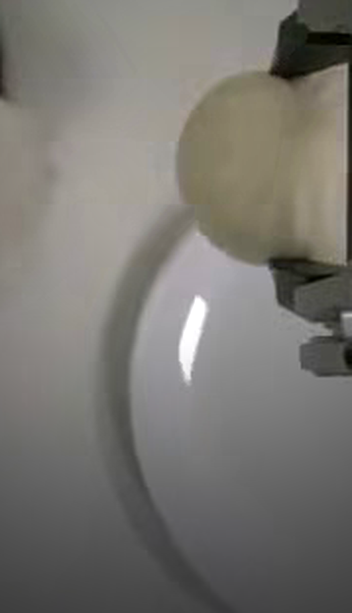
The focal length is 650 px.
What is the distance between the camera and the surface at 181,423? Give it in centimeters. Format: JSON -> {"result_cm": 43.8}
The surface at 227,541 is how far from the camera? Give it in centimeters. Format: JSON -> {"result_cm": 43.1}
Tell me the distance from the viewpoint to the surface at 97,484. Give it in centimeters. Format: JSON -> {"result_cm": 44.1}
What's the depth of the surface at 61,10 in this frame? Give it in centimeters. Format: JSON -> {"result_cm": 48.1}
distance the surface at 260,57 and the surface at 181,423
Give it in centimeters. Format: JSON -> {"result_cm": 27.7}
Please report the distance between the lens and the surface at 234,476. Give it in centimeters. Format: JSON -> {"result_cm": 43.8}
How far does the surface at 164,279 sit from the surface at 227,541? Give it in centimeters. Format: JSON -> {"result_cm": 16.7}
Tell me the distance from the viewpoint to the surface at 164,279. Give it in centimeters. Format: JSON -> {"result_cm": 44.0}
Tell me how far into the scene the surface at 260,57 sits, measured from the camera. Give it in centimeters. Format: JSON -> {"result_cm": 48.0}
